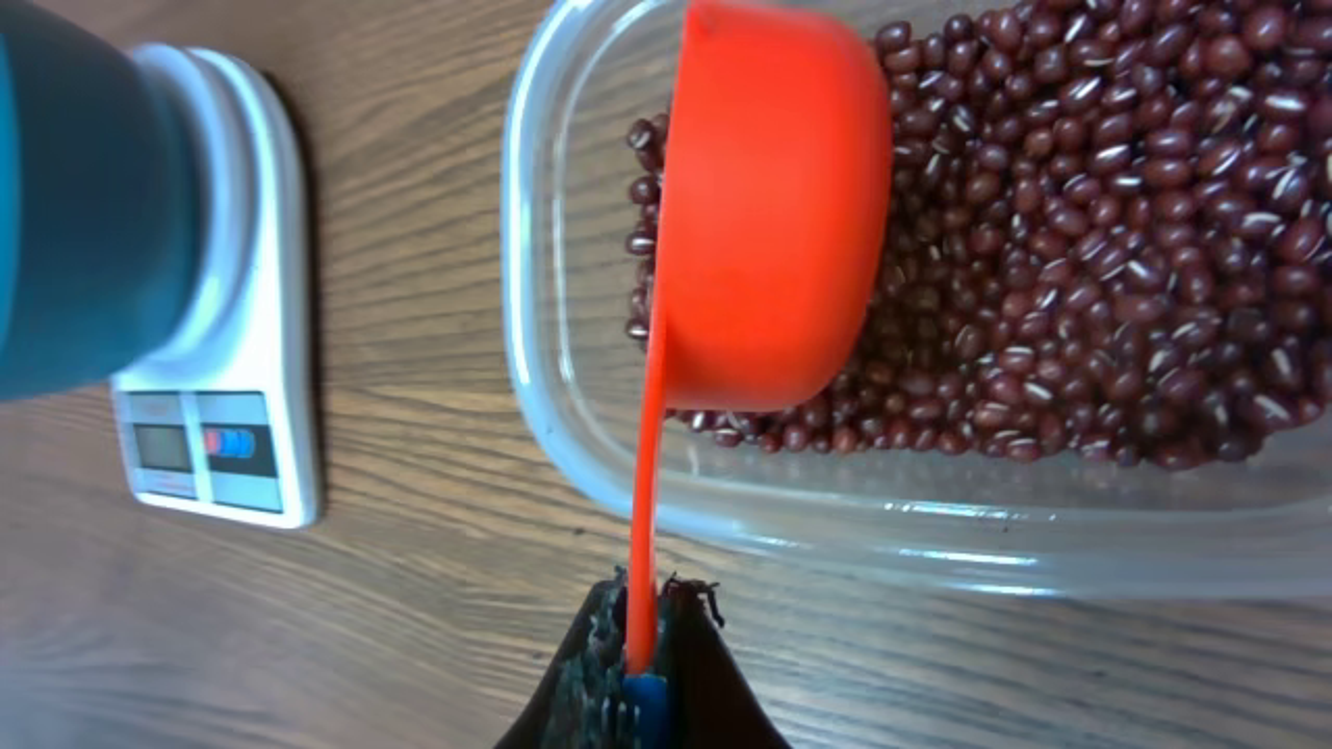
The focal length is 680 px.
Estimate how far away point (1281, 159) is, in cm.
11.2
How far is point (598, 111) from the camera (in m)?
0.150
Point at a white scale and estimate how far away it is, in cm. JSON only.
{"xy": [215, 408], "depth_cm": 31.1}
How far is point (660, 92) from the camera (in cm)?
15.5
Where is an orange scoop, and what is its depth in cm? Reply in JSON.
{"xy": [779, 152], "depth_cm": 9.6}
